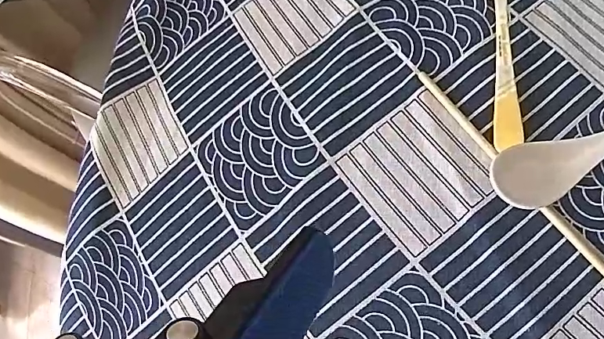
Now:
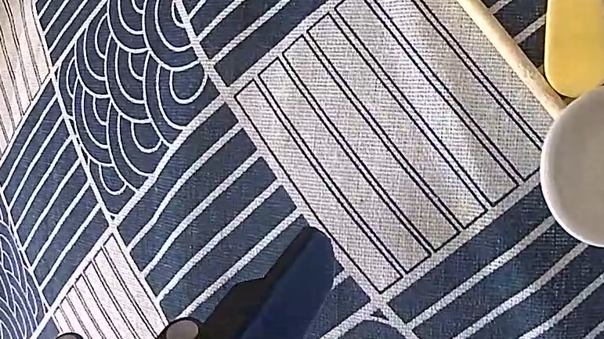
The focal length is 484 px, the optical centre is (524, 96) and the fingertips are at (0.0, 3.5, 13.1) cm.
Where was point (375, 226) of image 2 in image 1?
[413, 222]
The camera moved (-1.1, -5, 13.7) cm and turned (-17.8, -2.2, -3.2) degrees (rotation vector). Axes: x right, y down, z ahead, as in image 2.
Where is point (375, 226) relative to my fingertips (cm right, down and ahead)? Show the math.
In image 1: (413, 222)
Lens distortion: small
With the camera's turn undone = (413, 222) rotated by (17.8, 2.2, 3.2) degrees = (433, 63)
Disparity in y = 63 − 226 = -163 px
Pixels from centre = 63 − 96 = -33 px
Depth = (focal length × move down − pixels from centre × move ahead) / disparity = (484 × (-5) − (-33) × 13.7) / (-163) = (-2420 − (-452.1)) / (-163) = -1967.9 / (-163) = 12.1 cm
Right of the camera ≈ -4.0 cm
Down from the camera ≈ 3.5 cm
From the fingertips = (right, down, depth) − fingertips = (-4.0, 3.5, 12.1) − (0.0, 3.5, 13.1) = (-4.0, 0.0, -1.0) cm
If I closed now, would that point be between the fingertips? maybe
